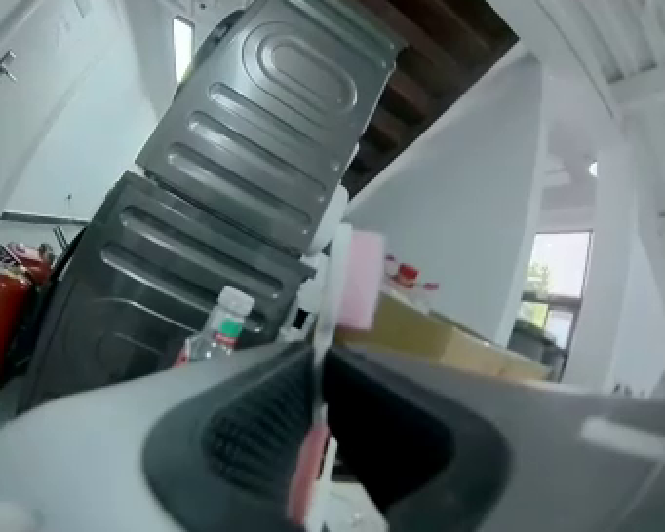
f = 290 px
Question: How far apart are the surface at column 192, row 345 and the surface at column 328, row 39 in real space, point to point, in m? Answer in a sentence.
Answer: It comes to 0.86 meters.

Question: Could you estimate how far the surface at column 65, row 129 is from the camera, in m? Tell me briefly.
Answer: Maybe 1.82 meters.

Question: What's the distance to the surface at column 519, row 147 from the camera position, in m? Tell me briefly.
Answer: Roughly 1.26 meters from the viewpoint.

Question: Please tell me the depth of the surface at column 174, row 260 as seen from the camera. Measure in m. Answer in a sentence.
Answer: The surface at column 174, row 260 sits about 0.62 meters away.

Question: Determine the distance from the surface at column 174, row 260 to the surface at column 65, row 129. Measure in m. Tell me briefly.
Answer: About 2.61 meters.

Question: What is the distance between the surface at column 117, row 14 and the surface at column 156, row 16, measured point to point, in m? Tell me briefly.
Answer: Around 0.46 meters.

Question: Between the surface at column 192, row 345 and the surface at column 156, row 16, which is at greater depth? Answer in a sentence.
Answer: It's the surface at column 156, row 16.

